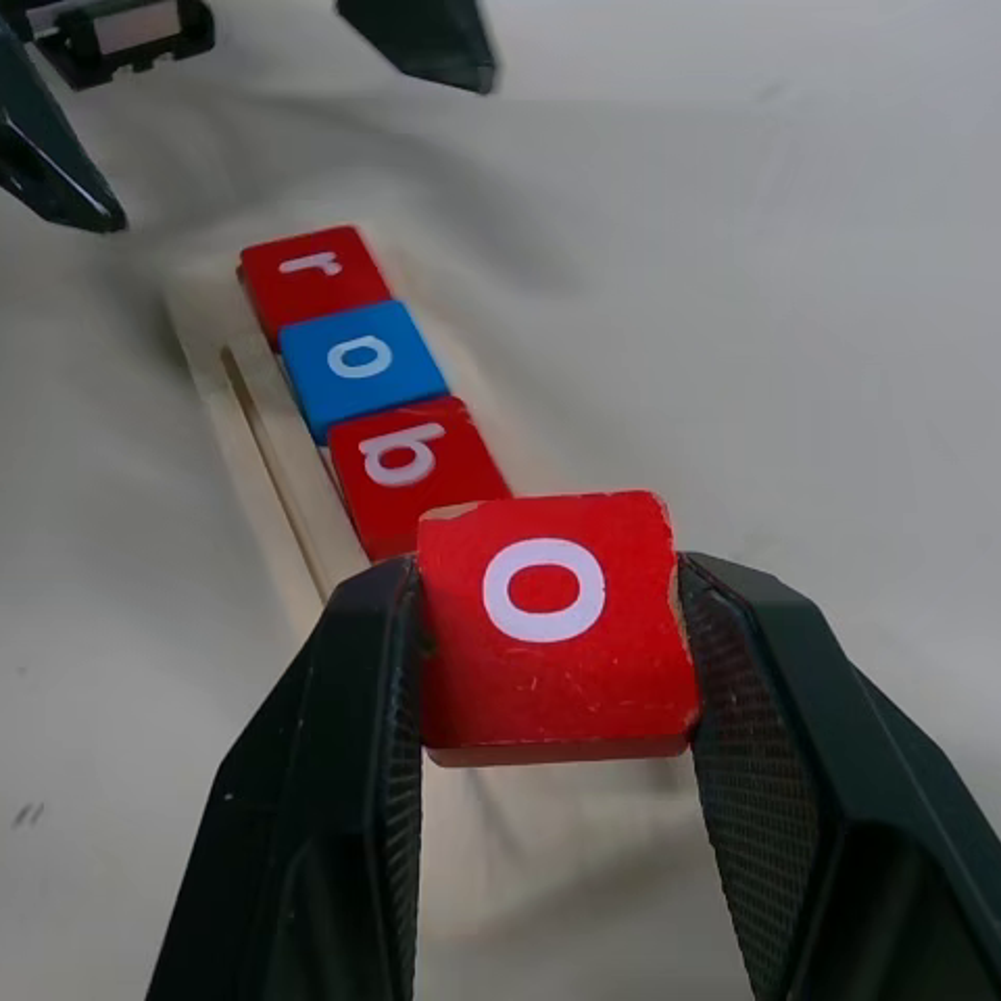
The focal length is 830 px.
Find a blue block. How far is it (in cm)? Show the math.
Location: (359, 363)
Edges: (294, 389), (420, 338)
Size in the image = √((420 − 294)² + (389 − 338)²) = 136 px
True size ≈ 3.0 cm
Distance = focal length × true size ÷ size in the image = 830 × 3.0 ÷ 136 = 18.3 cm
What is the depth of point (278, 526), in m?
0.16
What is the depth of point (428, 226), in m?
0.22
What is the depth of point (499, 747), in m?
0.09
